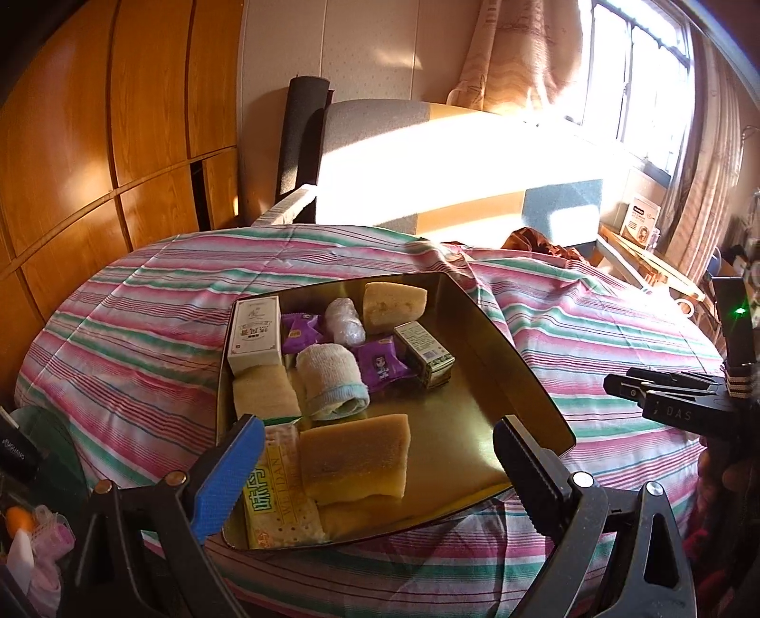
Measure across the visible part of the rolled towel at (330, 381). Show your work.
Physical span ≈ 5.4 cm
Edges: (302, 386), (361, 376)
Span in the image = √((361 - 302)² + (386 - 376)²) = 60 px
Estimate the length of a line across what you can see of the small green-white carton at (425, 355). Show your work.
Physical span ≈ 7.8 cm
Edges: (400, 325), (446, 381)
Span in the image = √((446 - 400)² + (381 - 325)²) = 72 px
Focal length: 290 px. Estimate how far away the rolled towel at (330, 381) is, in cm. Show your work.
Depth = focal length · physical span / span in the image = 290 · 5.4 / 60 = 26.1 cm
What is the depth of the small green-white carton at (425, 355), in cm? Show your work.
Depth = focal length · physical span / span in the image = 290 · 7.8 / 72 = 31.4 cm
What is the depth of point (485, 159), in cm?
84.2
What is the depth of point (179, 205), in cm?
81.9
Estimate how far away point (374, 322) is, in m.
0.334
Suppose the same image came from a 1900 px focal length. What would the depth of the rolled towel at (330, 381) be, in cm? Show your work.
Depth = focal length · physical span / span in the image = 1900 · 5.4 / 60 = 171.0 cm
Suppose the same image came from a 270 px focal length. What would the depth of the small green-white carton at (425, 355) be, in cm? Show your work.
Depth = focal length · physical span / span in the image = 270 · 7.8 / 72 = 29.2 cm
